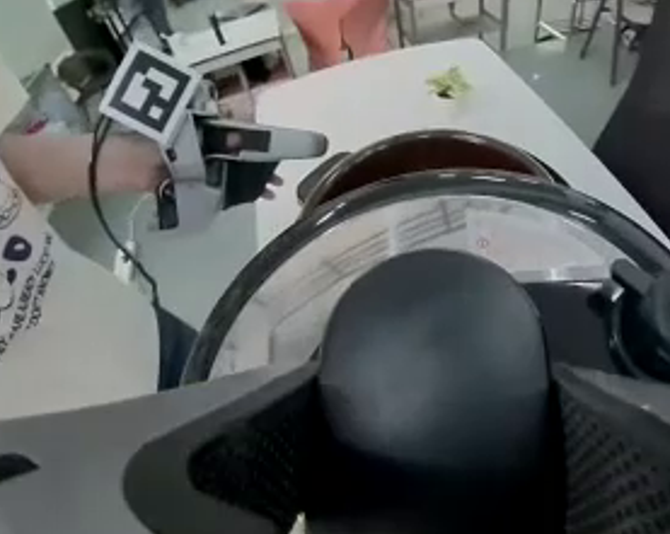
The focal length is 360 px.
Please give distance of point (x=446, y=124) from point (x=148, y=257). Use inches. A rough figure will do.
68 in
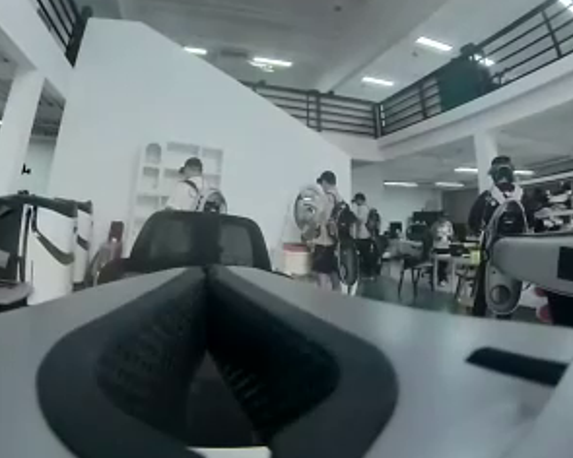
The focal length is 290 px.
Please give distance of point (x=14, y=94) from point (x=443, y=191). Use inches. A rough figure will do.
317 in
